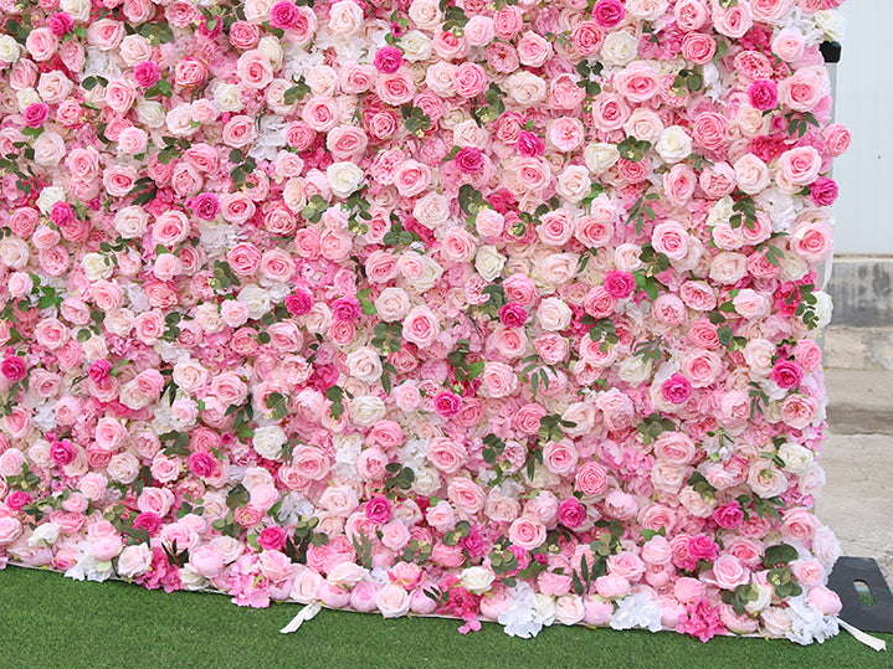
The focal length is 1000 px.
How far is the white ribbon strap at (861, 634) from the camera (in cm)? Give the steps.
Endpoints: (837, 623), (886, 648)
Physical size: about 14.0 cm
Size in pixels = sqrt((886 - 837)^2 + (648 - 623)^2) = 55 px
Distance from the camera = focal length * physical size / size in pixels = 1000 * 14.0 / 55 = 254.5 cm
